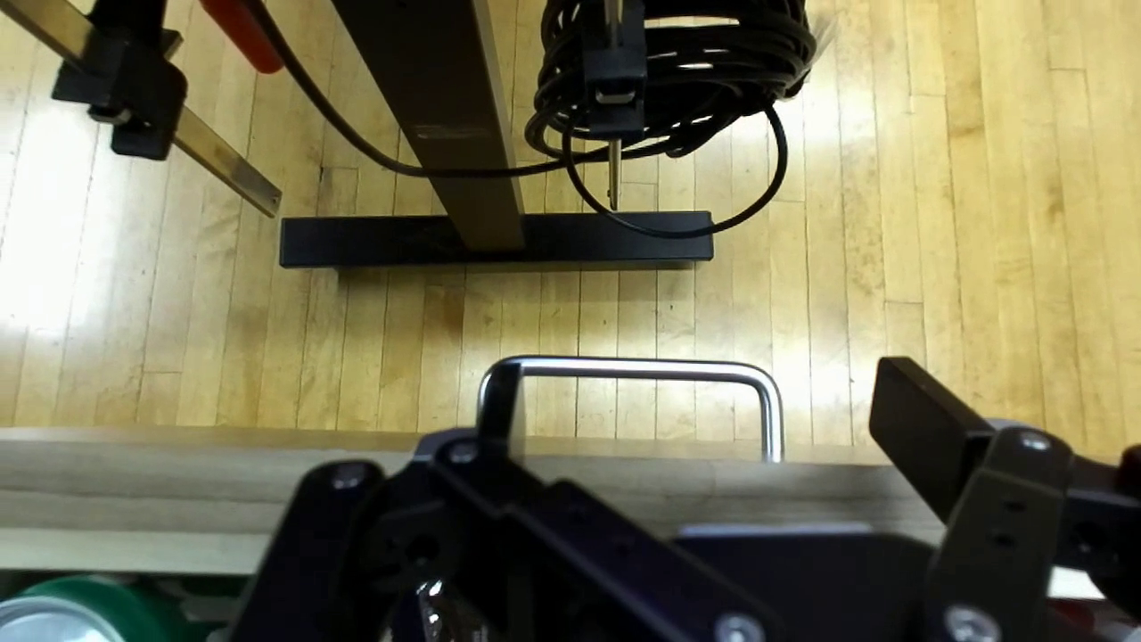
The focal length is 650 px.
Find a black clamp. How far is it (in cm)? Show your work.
Pixel: (125, 81)
Edge pixels: (82, 60), (186, 89)
Size in pixels = √((186 - 82)² + (89 - 60)²) = 108 px
Actual size ≈ 4.3 cm
Distance = focal length × actual size / size in pixels = 650 × 4.3 / 108 = 25.9 cm
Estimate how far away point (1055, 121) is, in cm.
105.0
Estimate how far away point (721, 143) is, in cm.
103.4
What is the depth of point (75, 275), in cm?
97.5
